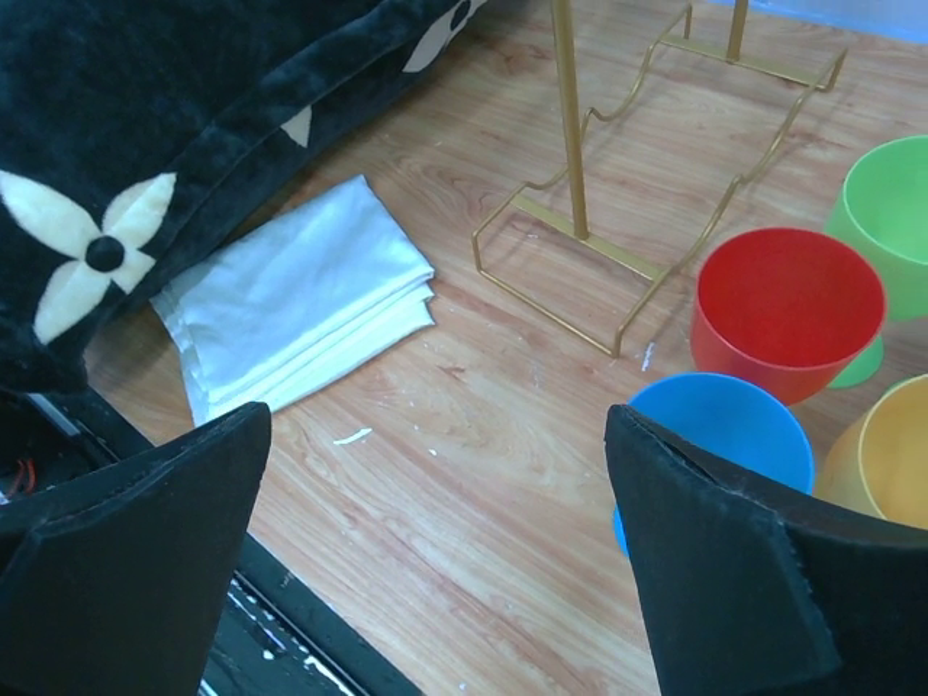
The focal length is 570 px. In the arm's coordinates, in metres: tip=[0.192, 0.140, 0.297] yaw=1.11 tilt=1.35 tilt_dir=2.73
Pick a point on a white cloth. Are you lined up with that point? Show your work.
White cloth: pixel (313, 293)
Going straight down, the gripper lands at: (531, 554)
Error right in the image ≈ -0.189 m
Error up in the image ≈ 0.235 m
Image right, in the arm's axes = (cos(yaw), sin(yaw)) = (cos(1.11), sin(1.11)) = (0.445, 0.896)
Image up, in the arm's axes = (-sin(yaw), cos(yaw)) = (-0.896, 0.445)
Move = error right × image right + error up × image up = -0.189 × (0.445, 0.896) + 0.235 × (-0.896, 0.445) = (-0.295, -0.065) m
New position = tip + move = (0.192, 0.140) + (-0.295, -0.065) = (-0.103, 0.075) m
Distance to move = √((-0.295)² + (-0.065)²) = 0.302 m
Lined up (within 0.02 m)? 0.302 ≥ 0.02, so no
